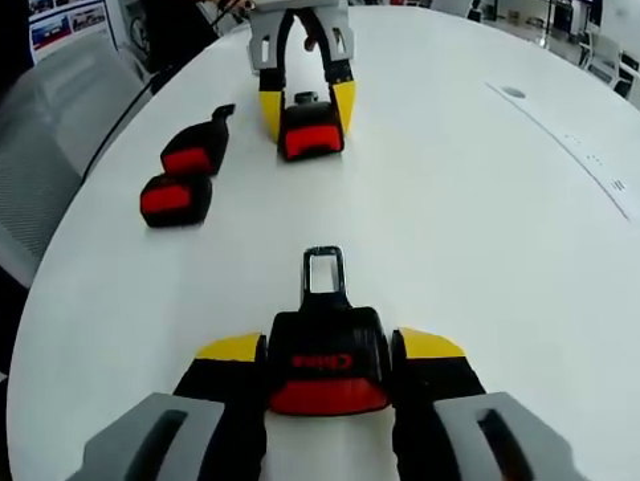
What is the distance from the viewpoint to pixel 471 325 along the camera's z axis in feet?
0.418

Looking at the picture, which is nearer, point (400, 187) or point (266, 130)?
point (400, 187)

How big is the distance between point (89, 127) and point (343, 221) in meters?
0.460

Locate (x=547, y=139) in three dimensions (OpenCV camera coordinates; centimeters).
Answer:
(26.6, -10.7, 22.8)

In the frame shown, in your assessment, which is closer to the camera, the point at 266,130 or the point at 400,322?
the point at 400,322

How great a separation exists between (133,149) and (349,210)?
30.3 centimetres

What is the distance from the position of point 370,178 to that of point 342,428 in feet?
0.557

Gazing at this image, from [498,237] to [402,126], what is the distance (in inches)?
5.93

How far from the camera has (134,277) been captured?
0.545 feet

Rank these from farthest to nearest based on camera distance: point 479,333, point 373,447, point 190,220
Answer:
point 190,220, point 479,333, point 373,447

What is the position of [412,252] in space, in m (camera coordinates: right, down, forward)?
(0.055, 0.008, 0.161)

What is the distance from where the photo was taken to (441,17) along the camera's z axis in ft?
2.542

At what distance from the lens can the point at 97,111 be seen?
0.329 m

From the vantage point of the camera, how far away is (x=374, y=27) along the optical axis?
628 mm

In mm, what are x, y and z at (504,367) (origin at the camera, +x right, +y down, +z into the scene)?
(93, 68, 109)

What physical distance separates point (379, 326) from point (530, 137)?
11.10 inches

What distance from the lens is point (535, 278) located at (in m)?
0.136

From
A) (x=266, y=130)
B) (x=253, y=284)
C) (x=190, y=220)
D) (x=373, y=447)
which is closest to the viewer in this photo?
(x=373, y=447)

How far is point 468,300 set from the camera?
0.449 ft

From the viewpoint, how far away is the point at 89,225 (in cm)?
20.7

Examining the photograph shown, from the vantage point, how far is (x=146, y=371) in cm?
12.4

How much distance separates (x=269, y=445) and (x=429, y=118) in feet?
1.011

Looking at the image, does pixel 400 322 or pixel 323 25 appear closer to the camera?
pixel 400 322
